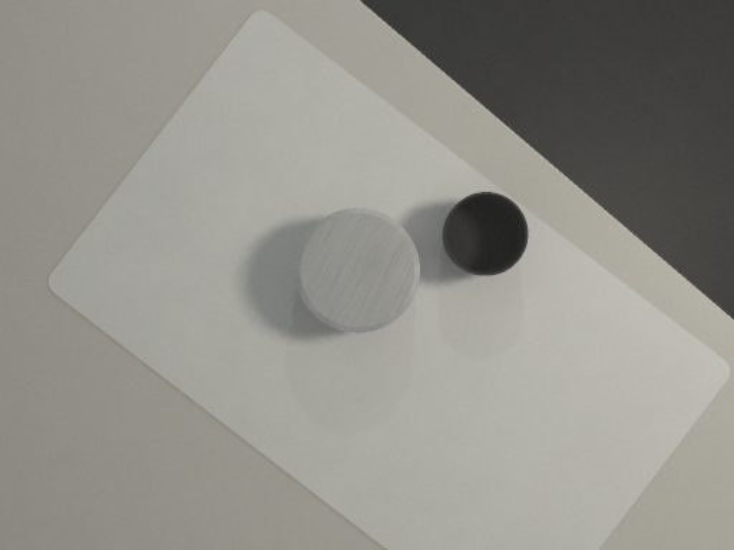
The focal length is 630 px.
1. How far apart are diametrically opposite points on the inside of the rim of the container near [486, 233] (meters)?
0.054 meters.
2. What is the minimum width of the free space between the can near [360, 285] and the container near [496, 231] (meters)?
0.020 meters.
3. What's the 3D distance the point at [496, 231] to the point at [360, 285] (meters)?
0.111 meters.
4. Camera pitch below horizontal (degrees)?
89°.
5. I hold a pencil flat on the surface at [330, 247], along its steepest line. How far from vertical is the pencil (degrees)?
90°.
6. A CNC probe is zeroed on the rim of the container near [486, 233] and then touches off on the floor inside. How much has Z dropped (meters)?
0.026 meters.
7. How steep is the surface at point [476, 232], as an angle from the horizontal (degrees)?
0°.
